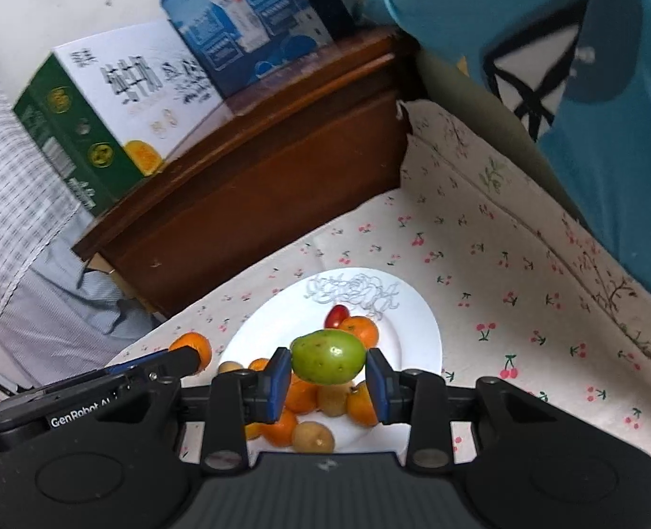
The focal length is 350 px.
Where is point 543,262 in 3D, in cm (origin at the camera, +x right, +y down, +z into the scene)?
(14.6, -0.2, 20.4)

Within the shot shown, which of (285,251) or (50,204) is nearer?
(285,251)

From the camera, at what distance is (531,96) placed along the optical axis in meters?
0.14

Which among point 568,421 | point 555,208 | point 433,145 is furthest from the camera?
point 433,145

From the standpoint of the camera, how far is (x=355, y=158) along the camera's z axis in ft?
1.22

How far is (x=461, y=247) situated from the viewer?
287 mm

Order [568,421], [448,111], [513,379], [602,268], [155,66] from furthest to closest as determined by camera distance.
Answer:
[155,66] > [448,111] > [513,379] > [602,268] > [568,421]

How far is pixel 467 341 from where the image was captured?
8.99 inches

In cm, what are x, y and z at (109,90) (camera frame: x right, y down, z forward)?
(-24.8, -20.2, 31.4)

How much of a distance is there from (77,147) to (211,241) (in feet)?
0.68

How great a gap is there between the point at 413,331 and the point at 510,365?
0.07 meters

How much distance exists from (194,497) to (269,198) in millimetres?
368

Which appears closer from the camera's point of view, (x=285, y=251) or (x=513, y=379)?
(x=513, y=379)

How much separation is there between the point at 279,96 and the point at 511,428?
326 millimetres

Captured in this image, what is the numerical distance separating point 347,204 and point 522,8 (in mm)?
312

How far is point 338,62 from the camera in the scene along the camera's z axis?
11.46 inches

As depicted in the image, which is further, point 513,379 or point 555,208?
point 513,379

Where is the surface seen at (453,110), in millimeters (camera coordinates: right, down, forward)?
(107, -130, 263)

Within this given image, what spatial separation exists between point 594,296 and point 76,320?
753mm

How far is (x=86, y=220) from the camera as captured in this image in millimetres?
654

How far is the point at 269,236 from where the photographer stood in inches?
16.80

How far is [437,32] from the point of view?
204 mm

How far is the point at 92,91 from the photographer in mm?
288
